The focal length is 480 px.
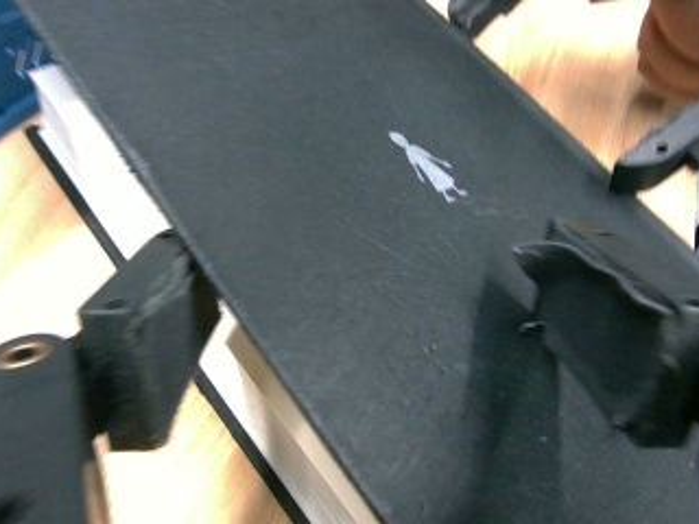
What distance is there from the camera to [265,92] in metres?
0.129

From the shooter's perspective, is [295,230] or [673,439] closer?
[673,439]

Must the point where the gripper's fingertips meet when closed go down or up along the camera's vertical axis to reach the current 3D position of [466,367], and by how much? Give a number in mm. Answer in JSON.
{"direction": "down", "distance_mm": 27}

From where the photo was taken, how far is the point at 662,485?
97mm

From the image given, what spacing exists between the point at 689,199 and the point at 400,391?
207 mm

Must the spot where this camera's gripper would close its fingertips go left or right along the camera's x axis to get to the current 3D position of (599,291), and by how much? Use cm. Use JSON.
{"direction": "right", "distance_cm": 4.0}

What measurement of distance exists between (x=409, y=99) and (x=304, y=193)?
0.061m

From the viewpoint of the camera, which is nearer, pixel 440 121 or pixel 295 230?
pixel 295 230

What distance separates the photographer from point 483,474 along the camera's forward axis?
89mm

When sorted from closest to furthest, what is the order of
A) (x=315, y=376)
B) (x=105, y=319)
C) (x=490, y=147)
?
(x=105, y=319) < (x=315, y=376) < (x=490, y=147)

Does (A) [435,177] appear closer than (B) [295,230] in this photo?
No

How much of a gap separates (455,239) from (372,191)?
0.95 inches

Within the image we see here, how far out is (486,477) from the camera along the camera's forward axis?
0.089 metres

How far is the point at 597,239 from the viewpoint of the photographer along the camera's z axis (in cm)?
8.9

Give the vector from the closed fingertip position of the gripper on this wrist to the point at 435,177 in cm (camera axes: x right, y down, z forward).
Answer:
(2.0, -1.9, 2.5)

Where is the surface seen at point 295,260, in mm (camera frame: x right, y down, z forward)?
(-11, 0, 101)

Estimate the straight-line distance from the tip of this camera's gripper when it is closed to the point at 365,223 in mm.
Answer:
7

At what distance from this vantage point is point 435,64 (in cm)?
16.7

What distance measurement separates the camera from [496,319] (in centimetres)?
10.8

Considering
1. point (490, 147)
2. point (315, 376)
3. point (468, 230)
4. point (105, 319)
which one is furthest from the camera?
point (490, 147)

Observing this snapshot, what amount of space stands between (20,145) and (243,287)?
11.6 centimetres

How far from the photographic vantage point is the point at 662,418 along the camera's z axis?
0.074 m

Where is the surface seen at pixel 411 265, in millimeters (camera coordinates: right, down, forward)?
(14, 1, 110)

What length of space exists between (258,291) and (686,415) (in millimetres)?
75

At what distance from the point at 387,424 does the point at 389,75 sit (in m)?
0.114

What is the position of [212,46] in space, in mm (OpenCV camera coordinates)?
(-39, -61, 134)

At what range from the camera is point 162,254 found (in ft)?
0.279
